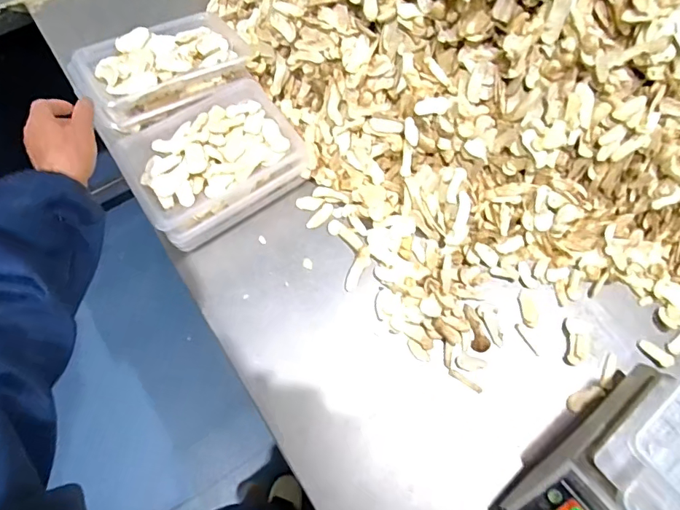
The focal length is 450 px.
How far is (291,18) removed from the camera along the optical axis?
0.617 metres

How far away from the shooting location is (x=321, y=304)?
603mm

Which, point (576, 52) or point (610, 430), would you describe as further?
point (576, 52)

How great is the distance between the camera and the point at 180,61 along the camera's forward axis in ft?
1.919

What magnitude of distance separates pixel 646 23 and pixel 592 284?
12.75 inches

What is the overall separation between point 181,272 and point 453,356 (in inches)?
14.95

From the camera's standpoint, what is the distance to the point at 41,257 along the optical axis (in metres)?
0.362

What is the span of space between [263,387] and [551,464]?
0.342m

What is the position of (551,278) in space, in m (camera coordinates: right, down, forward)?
(0.292, 0.033, 0.627)

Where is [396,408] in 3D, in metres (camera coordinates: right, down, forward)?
(0.071, 0.192, 0.563)

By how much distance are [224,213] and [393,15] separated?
33.5cm

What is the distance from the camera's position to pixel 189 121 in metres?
0.586

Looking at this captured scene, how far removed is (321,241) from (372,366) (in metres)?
0.185

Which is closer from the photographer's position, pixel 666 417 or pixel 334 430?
pixel 666 417

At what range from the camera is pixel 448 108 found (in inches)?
22.86

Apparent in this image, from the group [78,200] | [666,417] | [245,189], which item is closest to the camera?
[78,200]

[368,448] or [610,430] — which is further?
[368,448]

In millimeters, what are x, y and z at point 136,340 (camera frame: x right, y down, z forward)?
(-580, 244, 1262)

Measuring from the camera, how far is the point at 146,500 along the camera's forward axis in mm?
1152

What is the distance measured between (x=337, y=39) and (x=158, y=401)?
1.070 meters

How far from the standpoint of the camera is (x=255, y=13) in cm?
70.9

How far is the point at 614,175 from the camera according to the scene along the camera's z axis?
0.590 m

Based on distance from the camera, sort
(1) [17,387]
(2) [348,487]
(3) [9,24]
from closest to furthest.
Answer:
1. (1) [17,387]
2. (2) [348,487]
3. (3) [9,24]
